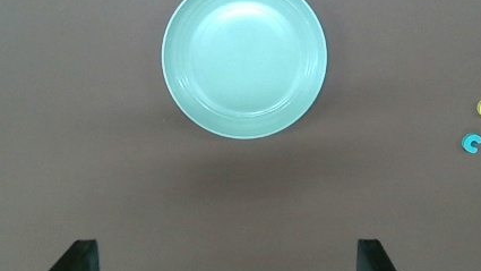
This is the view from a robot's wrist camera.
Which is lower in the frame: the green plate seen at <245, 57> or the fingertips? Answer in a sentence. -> The fingertips are lower in the frame.
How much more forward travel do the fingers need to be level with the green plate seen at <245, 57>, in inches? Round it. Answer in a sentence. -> Only counting the approach direction, the green plate seen at <245, 57> is forward of the fingertip plane by 15 inches.
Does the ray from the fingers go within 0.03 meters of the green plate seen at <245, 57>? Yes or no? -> No
